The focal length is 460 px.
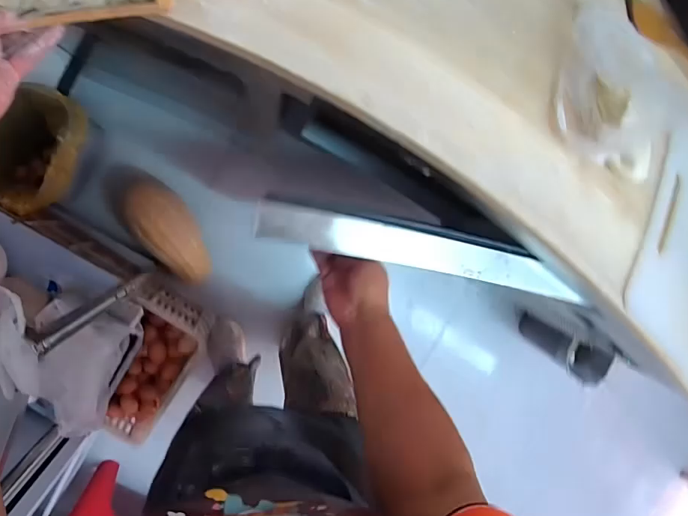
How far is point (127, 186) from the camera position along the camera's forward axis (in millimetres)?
1112

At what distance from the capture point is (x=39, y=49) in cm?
29.5

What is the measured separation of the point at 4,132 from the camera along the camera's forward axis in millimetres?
803

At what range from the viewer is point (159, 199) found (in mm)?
1102

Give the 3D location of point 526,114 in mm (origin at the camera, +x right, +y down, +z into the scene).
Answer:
(205, -150, 450)

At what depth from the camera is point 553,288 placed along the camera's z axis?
0.60m

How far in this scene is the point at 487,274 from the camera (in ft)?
1.89

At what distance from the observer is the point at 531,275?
1.928ft

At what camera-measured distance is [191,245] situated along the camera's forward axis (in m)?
1.09

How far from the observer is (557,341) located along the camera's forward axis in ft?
3.90
